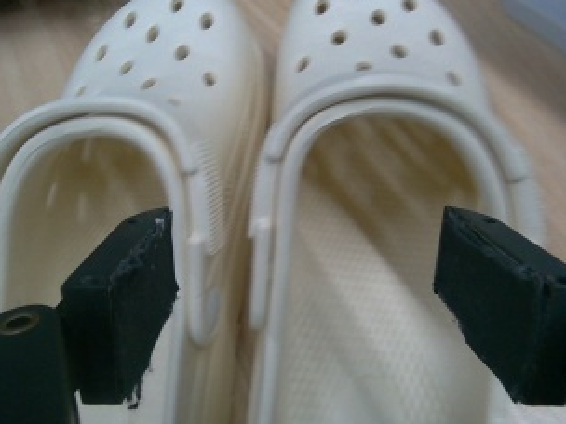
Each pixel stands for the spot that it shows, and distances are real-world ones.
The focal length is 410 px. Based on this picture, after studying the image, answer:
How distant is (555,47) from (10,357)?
298 mm

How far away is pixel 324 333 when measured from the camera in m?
0.19

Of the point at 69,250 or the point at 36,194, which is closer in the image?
the point at 36,194

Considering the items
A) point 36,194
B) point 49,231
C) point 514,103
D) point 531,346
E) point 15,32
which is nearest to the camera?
point 531,346

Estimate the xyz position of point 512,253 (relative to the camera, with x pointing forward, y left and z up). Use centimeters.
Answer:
(7.8, -4.4, -0.8)

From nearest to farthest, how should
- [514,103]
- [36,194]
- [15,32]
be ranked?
[36,194] → [514,103] → [15,32]

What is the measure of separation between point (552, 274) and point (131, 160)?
186 mm

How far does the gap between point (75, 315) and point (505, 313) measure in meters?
0.08

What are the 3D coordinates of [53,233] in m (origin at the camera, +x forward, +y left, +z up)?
(0.179, 0.104, -0.010)

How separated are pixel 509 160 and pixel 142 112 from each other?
4.59 inches

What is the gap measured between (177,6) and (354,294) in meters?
0.17

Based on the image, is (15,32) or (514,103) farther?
(15,32)

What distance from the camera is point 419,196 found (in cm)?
19.3

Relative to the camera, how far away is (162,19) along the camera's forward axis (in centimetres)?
18.9

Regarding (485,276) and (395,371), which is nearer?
(485,276)

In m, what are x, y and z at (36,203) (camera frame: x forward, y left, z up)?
(0.159, 0.099, 0.003)

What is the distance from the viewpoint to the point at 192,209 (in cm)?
12.6

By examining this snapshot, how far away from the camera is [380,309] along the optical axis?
7.48 inches

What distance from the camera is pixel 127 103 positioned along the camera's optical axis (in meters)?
0.12

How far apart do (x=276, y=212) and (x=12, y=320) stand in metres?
0.08

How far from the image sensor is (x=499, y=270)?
0.08 m

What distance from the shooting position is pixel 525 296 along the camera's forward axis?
0.234 feet

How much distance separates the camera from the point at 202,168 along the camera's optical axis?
12.4cm
